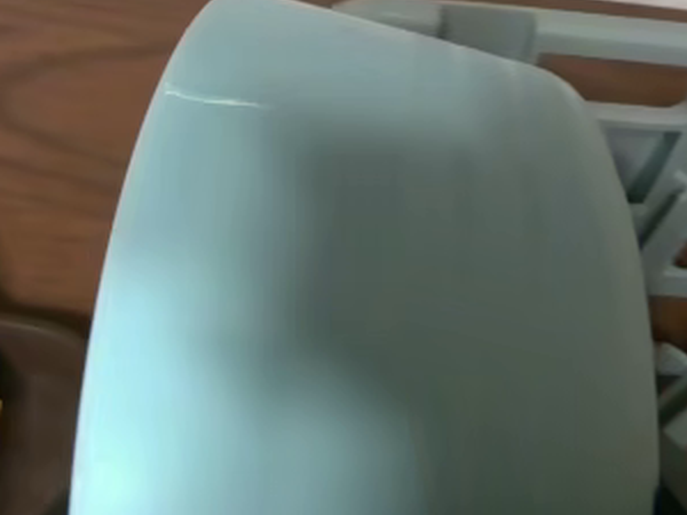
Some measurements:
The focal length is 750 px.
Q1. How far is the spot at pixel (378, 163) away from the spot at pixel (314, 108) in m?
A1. 0.009

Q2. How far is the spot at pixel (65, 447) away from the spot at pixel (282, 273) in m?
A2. 0.211

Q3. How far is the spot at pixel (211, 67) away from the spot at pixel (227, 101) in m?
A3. 0.005

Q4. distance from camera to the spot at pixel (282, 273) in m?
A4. 0.066

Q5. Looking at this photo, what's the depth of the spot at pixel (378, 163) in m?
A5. 0.073

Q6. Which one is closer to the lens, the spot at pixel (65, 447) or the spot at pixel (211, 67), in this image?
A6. spot at pixel (211, 67)

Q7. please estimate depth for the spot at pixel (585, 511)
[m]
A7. 0.067

